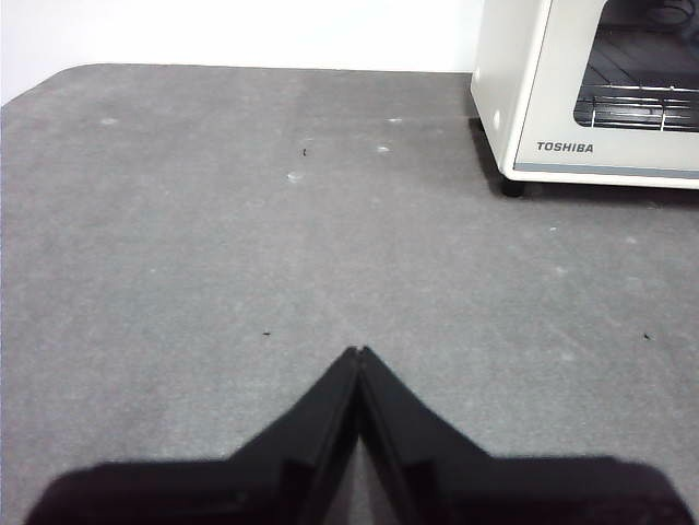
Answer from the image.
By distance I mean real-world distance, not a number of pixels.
<question>How distant is point column 145, row 442 from point column 72, row 443?</question>
<answer>Around 3.2 cm</answer>
<question>Is point column 654, row 418 or is point column 558, row 326 the farther one from the camera?</question>
<answer>Point column 558, row 326</answer>
<question>Identify whichever of point column 264, row 148 and point column 72, row 443 lies farther from the camera.</question>
<answer>Point column 264, row 148</answer>
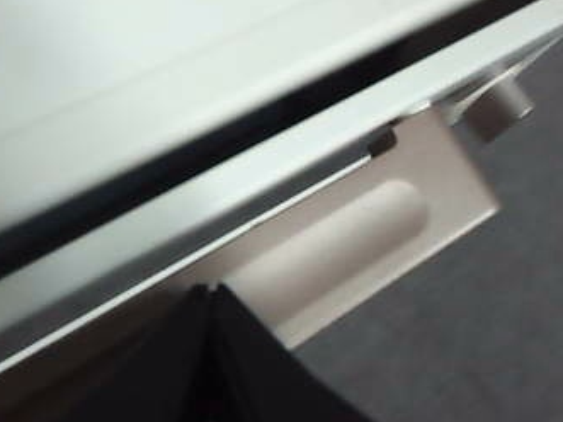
<question>How distant is point column 560, row 320 from point column 187, row 58?</question>
<answer>Around 31.3 cm</answer>
<question>Is point column 375, row 315 or is point column 17, row 7 the farther one from the camera?</question>
<answer>Point column 375, row 315</answer>
<question>Identify whichever of point column 545, row 417 and point column 111, row 96 lies farther from the camera.</question>
<answer>Point column 545, row 417</answer>
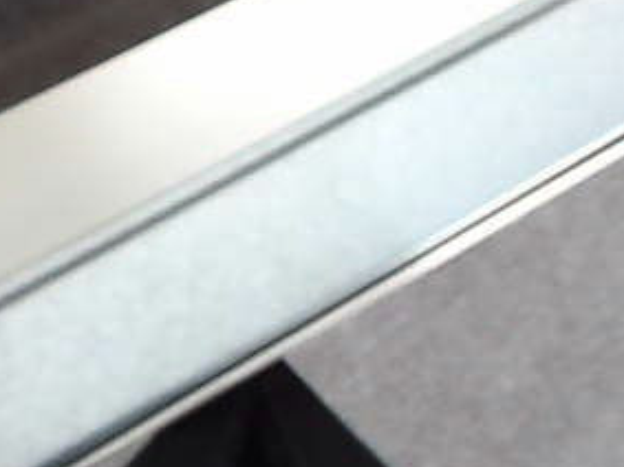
<question>How distant is point column 400, row 146 from point column 312, row 126?</question>
<answer>Around 1.0 cm</answer>
<question>Is point column 400, row 146 or is point column 616, row 342 the farther one from the camera?</question>
<answer>Point column 616, row 342</answer>
<question>Identify whichever of point column 534, row 327 and point column 309, row 104 lies farther from the camera.</question>
<answer>Point column 534, row 327</answer>
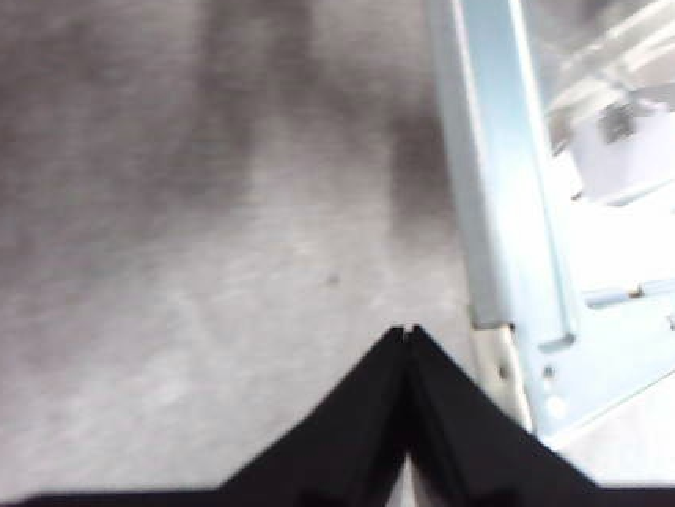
<question>How distant is point column 213, row 104 from point column 134, row 162?</question>
<answer>Around 2.3 cm</answer>
<question>Is point column 213, row 104 or is point column 507, row 247 the farther one from the camera?</question>
<answer>Point column 213, row 104</answer>
<question>Identify whichever of point column 284, row 129 and point column 125, row 336 lies farther from the camera.</question>
<answer>Point column 284, row 129</answer>
